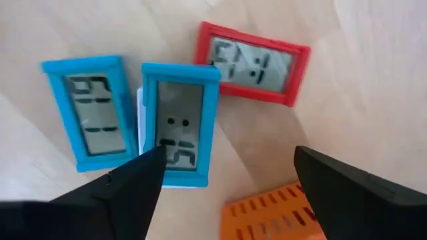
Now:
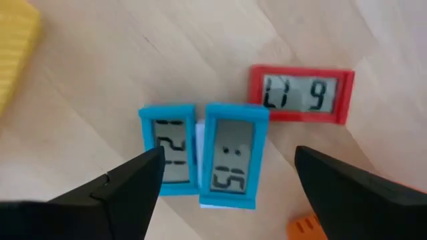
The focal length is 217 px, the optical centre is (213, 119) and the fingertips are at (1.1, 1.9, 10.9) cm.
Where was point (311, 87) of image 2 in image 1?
[264, 59]
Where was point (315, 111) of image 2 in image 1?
[265, 88]
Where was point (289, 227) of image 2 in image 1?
[223, 210]
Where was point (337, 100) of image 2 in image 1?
[289, 78]
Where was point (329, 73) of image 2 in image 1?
[285, 45]
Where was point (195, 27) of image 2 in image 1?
out of view
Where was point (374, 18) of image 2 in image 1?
out of view
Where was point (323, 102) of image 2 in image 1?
[274, 79]
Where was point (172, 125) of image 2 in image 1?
[92, 82]
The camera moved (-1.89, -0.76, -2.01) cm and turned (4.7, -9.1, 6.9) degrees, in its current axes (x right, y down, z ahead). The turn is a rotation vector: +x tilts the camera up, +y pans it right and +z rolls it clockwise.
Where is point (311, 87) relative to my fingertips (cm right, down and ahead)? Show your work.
Same point in image 1: (264, 59)
Lens distortion: small
Without the rotation = (264, 59) rotated by (-4.7, 9.1, -6.9) degrees = (294, 67)
Disparity in y = 67 - 87 = -20 px
Pixels from centre = 67 - 119 = -52 px
Depth = (focal length · move down - pixels from centre · move ahead) / disparity = (217 · (-0.76) - (-52) · (-2.01)) / (-20) = (-164.92 - 104.52) / (-20) = -269.44 / (-20) = 13.5 cm
Right of the camera = (x - centre x) · depth / focal length = (311 - 213) · 13.5 / 217 = 6.1 cm
Down from the camera = (y - centre y) · depth / focal length = (87 - 119) · 13.5 / 217 = -2.0 cm
From the fingertips = (right, down, depth) - fingertips = (6.1, -2.0, 13.5) - (1.1, 1.9, 10.9) = (5.0, -3.9, 2.6) cm
Would closing now pinch that exact spot? no
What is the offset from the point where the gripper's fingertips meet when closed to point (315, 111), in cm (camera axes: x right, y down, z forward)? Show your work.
Same point in image 1: (265, 88)
Lens distortion: small
Without the rotation = (265, 88) rotated by (-4.7, 9.1, -6.9) degrees = (299, 96)
Disparity in x = 299 - 315 = -16 px
Pixels from centre = 299 - 213 = 86 px
Depth = (focal length · move right - pixels from centre · move ahead) / disparity = (217 · (-1.89) - 86 · (-2.01)) / (-16) = (-410.13 - (-172.86)) / (-16) = -237.27 / (-16) = 14.8 cm
Right of the camera ≈ 7.1 cm
Down from the camera ≈ -0.5 cm
From the fingertips = (right, down, depth) - fingertips = (7.1, -0.5, 14.8) - (1.1, 1.9, 10.9) = (6.0, -2.4, 3.9) cm
Would closing now pinch that exact spot? no
